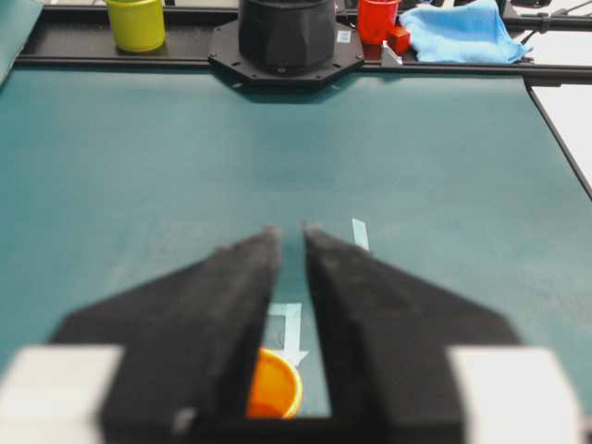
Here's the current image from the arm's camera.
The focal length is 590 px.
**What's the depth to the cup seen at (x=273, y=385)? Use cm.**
approximately 38.2 centimeters

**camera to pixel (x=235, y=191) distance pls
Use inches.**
approximately 22.4 inches

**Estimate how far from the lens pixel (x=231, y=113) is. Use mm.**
approximately 686 millimeters

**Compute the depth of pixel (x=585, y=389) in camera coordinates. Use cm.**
approximately 40.4 centimeters

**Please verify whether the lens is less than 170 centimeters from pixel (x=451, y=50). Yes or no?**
yes

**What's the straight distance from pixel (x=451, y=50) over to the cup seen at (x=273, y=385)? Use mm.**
approximately 609 millimeters

